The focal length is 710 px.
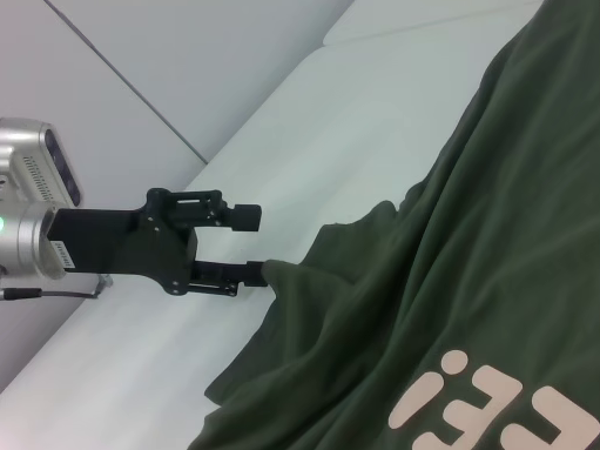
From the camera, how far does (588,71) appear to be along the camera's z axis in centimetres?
42.8

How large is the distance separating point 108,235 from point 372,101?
286 millimetres

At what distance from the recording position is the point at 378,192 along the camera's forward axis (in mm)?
521

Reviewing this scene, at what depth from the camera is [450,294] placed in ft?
1.207

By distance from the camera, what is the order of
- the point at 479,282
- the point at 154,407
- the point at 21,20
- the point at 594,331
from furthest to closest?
the point at 21,20
the point at 154,407
the point at 479,282
the point at 594,331

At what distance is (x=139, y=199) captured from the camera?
0.863m

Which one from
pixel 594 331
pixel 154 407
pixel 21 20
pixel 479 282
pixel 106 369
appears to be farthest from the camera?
pixel 21 20

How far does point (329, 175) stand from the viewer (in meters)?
0.602

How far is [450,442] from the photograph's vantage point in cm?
30.5

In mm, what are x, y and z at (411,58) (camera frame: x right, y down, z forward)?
(104, -155, 660)

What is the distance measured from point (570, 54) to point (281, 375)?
271mm

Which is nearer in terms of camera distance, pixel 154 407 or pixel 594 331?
pixel 594 331

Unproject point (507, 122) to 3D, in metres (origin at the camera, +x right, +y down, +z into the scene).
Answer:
(0.131, -0.064, 0.447)

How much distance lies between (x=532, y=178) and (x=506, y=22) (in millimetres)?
231

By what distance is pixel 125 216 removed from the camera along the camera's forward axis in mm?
477

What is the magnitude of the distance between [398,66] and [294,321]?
1.077 ft

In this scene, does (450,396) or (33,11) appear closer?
(450,396)

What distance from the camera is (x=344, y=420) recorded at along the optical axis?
0.353 meters

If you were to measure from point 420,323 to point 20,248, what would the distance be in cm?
26.7

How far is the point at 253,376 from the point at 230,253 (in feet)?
0.674

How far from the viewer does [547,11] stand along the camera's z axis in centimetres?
50.9

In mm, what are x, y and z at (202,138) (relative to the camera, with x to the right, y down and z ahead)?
(-121, -108, 886)

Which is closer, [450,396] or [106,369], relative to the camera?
[450,396]
